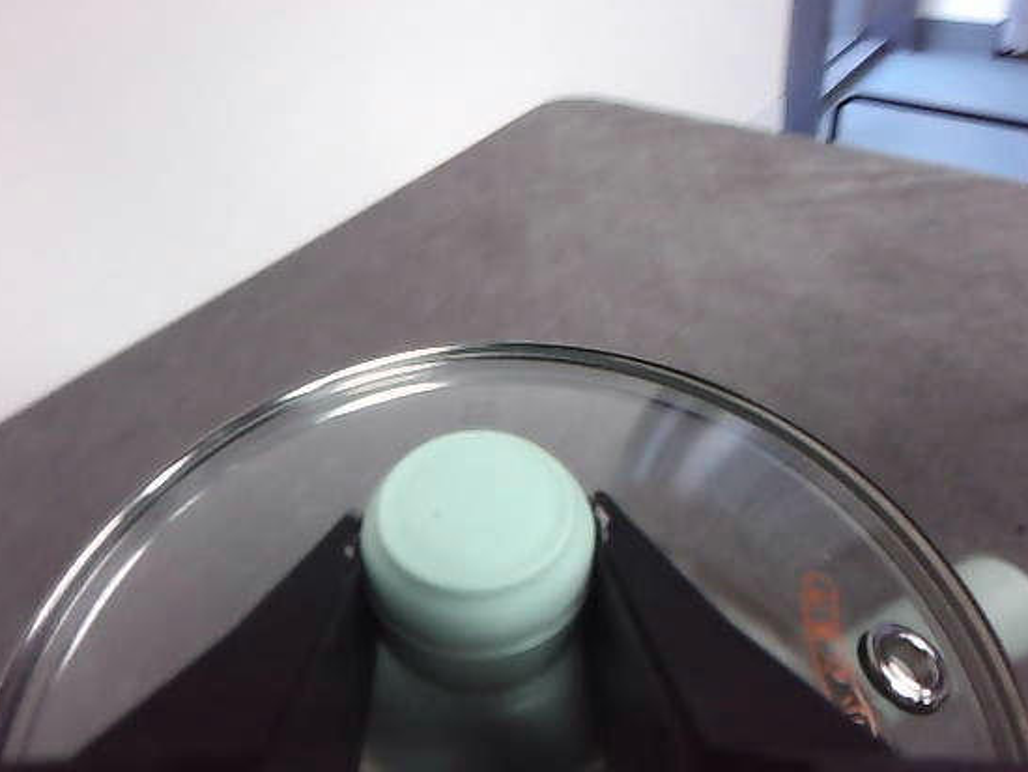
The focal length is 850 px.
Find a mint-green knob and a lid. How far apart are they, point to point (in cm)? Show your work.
Mint-green knob: at (479, 524), depth ≈ 10.7 cm
Lid: at (791, 543), depth ≈ 15.6 cm
Gap across the image ≈ 5.9 cm
Depth gap = 15.6 - 10.7 = 4.9 cm
Total distance = sqrt(gap across the image^2 + depth gap^2) = sqrt(5.9^2 + 4.9^2) = 7.7 cm
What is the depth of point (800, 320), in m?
0.571
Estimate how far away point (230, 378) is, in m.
0.574
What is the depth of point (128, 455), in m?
0.521
